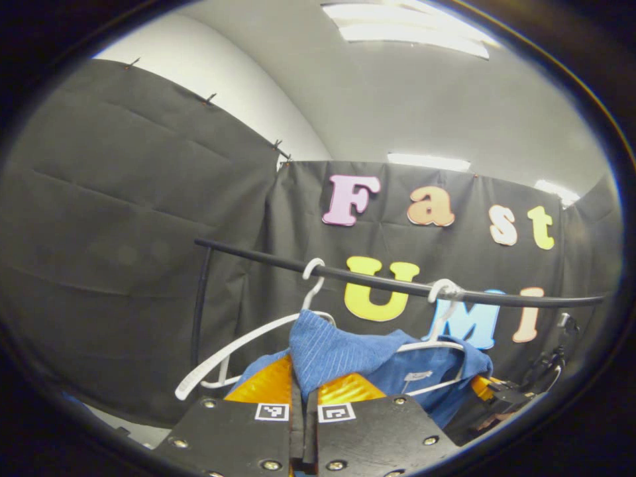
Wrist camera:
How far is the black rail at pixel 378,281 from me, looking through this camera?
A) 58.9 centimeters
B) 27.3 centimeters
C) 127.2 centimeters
B
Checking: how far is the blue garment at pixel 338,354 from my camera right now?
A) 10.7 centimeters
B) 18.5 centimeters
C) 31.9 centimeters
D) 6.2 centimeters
A
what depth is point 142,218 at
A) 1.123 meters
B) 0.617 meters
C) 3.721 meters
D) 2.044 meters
B
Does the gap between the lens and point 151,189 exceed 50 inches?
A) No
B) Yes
A
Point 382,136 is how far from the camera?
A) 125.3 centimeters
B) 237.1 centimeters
B
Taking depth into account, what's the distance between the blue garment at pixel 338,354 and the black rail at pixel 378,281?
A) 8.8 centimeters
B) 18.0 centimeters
B
